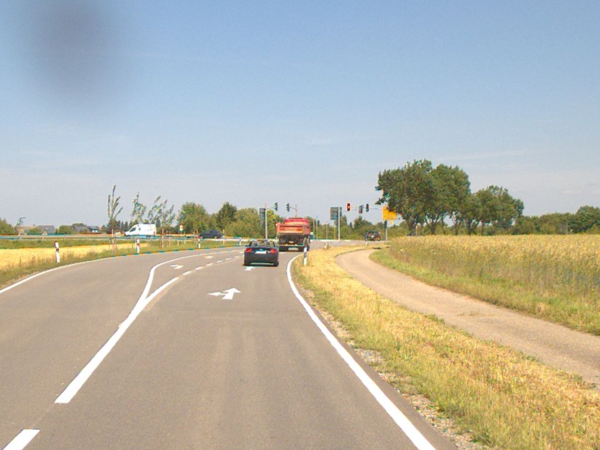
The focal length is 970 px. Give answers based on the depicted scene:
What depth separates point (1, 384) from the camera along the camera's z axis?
9.56 m

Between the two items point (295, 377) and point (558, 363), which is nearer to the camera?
point (295, 377)

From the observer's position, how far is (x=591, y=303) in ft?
65.8

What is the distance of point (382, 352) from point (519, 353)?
6.27ft

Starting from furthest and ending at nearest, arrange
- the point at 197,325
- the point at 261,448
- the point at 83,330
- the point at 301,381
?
the point at 197,325 > the point at 83,330 > the point at 301,381 > the point at 261,448

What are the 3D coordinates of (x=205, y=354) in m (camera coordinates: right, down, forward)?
(-1.20, 1.56, 12.27)

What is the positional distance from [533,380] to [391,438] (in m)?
3.82

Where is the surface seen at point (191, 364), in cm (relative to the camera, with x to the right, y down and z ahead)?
(-125, 154, 1112)

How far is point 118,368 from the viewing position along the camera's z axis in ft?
35.5

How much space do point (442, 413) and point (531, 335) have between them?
8.84 meters

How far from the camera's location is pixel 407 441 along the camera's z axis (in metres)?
7.28

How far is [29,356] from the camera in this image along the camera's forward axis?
1174cm

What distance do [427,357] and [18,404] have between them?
536 cm

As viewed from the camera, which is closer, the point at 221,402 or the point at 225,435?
the point at 225,435

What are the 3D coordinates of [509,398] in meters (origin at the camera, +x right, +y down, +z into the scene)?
(1.90, 1.51, 8.94)

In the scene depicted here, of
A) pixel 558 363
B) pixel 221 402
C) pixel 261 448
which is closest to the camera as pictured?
pixel 261 448

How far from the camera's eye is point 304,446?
275 inches

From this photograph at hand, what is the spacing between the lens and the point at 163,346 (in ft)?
42.9

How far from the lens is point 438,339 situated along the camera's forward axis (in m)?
14.5

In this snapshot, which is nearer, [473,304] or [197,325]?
[197,325]

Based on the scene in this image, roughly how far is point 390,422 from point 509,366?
4.00m

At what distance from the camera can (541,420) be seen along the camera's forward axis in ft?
26.1

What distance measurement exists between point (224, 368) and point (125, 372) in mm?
1165
